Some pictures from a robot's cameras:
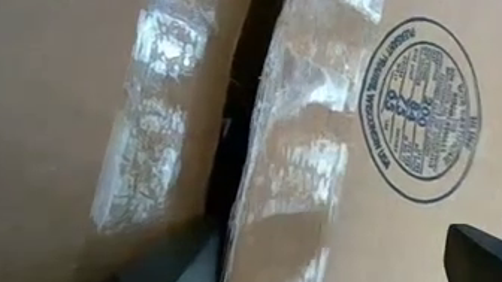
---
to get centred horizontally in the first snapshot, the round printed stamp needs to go left.
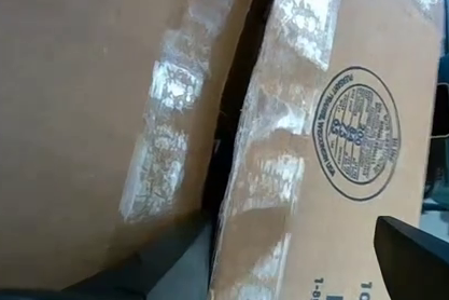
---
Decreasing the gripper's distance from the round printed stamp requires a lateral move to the right.
